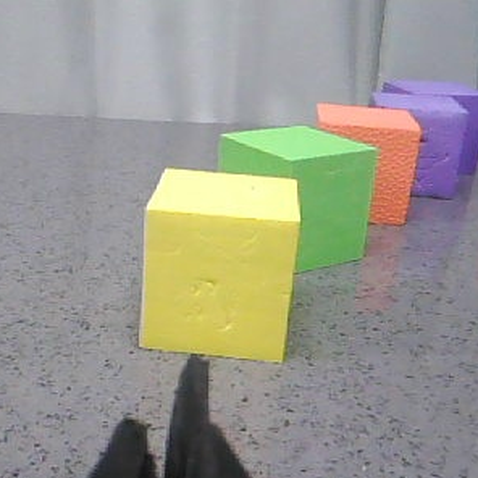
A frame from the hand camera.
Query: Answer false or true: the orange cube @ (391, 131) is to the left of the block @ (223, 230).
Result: false
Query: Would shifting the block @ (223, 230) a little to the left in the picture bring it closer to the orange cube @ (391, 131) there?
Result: no
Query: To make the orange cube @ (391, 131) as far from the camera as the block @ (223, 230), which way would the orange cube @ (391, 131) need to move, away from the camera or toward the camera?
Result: toward the camera
